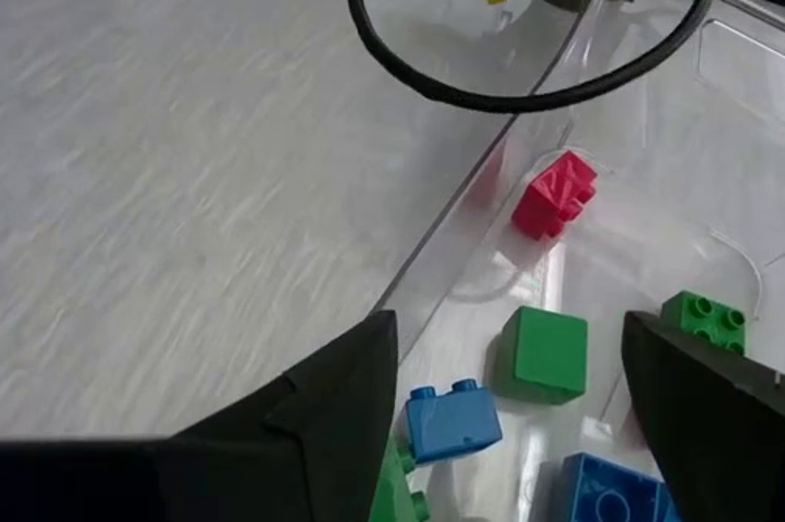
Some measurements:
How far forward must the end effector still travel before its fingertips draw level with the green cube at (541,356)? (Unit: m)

About 0.082 meters.

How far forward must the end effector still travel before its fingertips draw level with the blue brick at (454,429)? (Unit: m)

About 0.050 meters.

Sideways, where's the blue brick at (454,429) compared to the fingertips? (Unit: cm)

1.2 centimeters left, roughly.

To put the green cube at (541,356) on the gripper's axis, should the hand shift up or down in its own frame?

The gripper should go down.

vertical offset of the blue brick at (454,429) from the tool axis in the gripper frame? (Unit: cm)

It's 6.5 centimeters down.

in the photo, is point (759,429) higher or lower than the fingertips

Point (759,429) is lower in the photo.

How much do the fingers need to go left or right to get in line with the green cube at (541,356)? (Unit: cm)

Estimate: 2.3 centimeters right.

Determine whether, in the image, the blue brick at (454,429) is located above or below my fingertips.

The blue brick at (454,429) appears below the fingertips in the image.

